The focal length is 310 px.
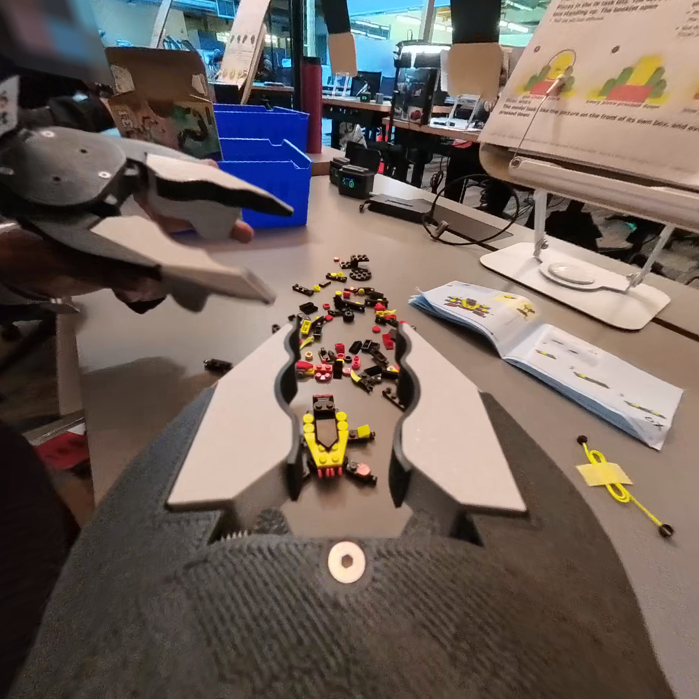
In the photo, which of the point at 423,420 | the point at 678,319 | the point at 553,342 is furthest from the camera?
the point at 678,319

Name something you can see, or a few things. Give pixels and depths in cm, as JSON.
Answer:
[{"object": "model", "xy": [331, 440], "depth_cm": 20.5}]

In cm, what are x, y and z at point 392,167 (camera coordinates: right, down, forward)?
(37.4, -155.4, 262.3)

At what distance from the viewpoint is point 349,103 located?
2.244m

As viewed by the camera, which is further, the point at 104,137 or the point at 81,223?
the point at 104,137

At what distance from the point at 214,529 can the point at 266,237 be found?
514 millimetres

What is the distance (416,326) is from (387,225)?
31.9 centimetres

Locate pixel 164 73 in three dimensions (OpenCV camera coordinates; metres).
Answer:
(-0.282, -0.422, 0.468)

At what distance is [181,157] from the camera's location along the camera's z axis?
219 mm

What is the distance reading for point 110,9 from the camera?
3.867 m

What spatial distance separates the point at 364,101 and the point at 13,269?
8.973 ft

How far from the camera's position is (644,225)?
1.851 meters

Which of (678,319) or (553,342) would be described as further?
(678,319)

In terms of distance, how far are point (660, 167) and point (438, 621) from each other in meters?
0.441

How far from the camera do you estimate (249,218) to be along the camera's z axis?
1.700 feet

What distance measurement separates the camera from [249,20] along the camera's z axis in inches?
40.09

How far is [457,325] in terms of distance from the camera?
35.5cm

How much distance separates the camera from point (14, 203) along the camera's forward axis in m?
0.159
